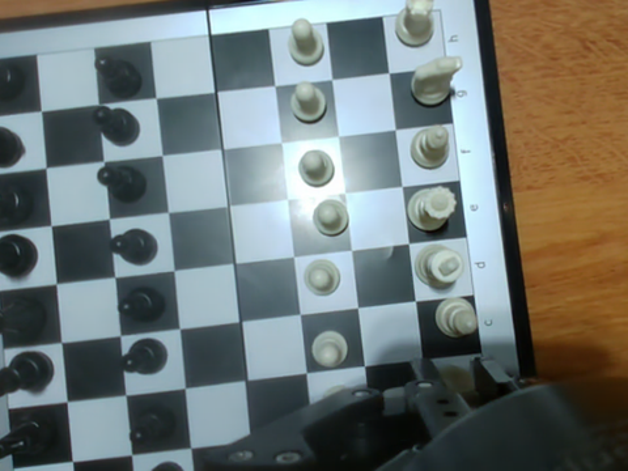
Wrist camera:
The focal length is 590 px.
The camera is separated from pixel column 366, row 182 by 23.0 cm.
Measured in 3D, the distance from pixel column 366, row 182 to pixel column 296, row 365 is 7.6 cm.
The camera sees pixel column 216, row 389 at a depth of 22.9 cm.
